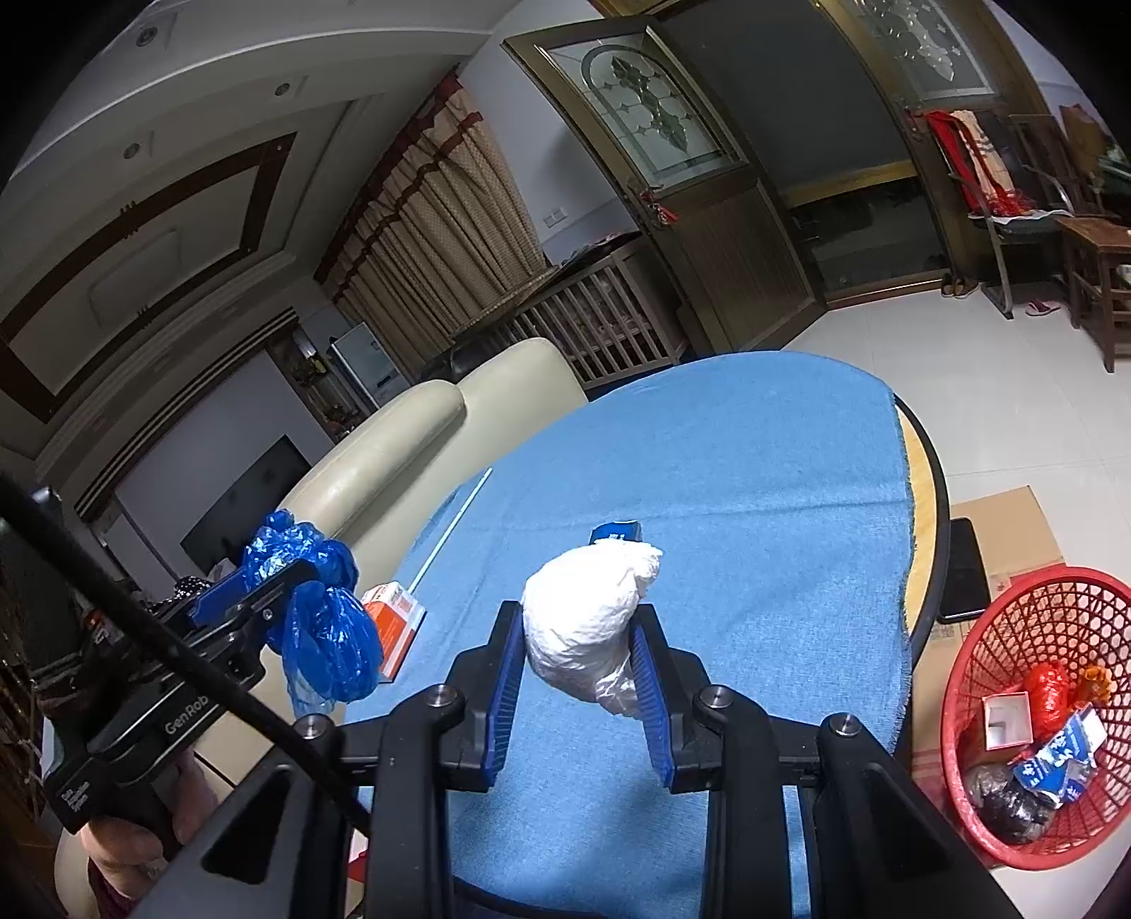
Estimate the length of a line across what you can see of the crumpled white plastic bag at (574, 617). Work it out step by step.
Real span ≈ 2.8 cm
Opposite edges: (522, 609), (628, 626)
Span in the image = sqrt((628 - 522)^2 + (626 - 609)^2) = 107 px
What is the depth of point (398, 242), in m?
3.093
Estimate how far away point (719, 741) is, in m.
0.068
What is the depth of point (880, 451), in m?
0.341
